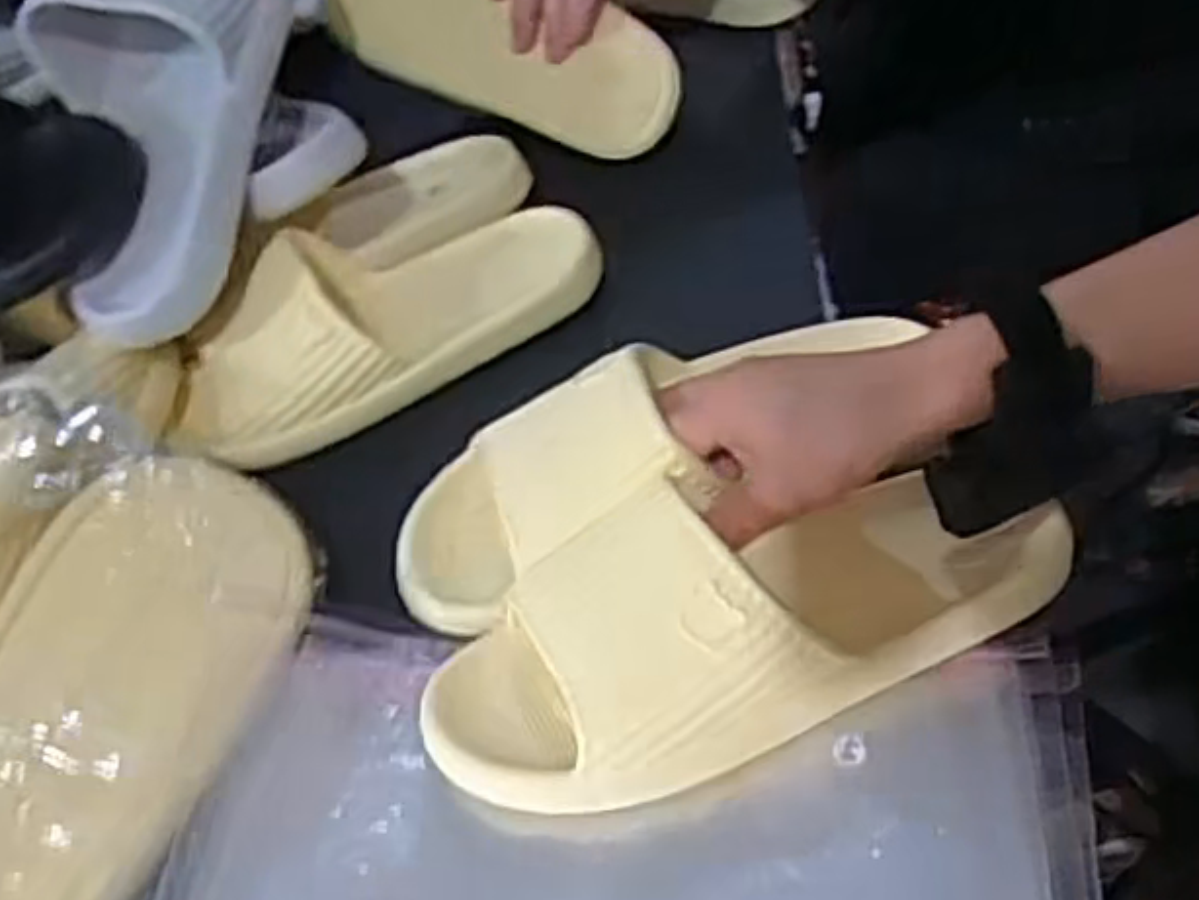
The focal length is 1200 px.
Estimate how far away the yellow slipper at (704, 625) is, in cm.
45.6
